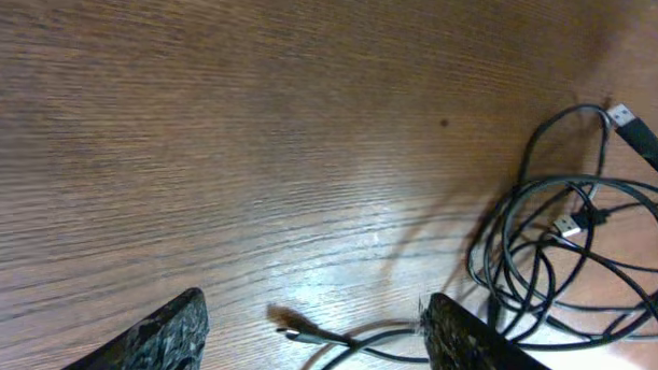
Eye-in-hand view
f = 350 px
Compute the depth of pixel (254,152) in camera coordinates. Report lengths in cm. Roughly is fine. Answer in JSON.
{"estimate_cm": 13}
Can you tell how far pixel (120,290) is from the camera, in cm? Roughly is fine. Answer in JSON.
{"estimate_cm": 12}
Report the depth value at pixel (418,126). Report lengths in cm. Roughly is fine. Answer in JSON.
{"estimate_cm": 17}
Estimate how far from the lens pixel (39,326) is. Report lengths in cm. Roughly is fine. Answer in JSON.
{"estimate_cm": 11}
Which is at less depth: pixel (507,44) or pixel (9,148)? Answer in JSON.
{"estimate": "pixel (9,148)"}
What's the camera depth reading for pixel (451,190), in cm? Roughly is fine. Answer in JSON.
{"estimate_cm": 20}
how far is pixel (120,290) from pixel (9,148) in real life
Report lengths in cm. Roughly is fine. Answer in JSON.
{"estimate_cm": 6}
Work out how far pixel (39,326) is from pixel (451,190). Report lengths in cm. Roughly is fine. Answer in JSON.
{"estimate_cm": 19}
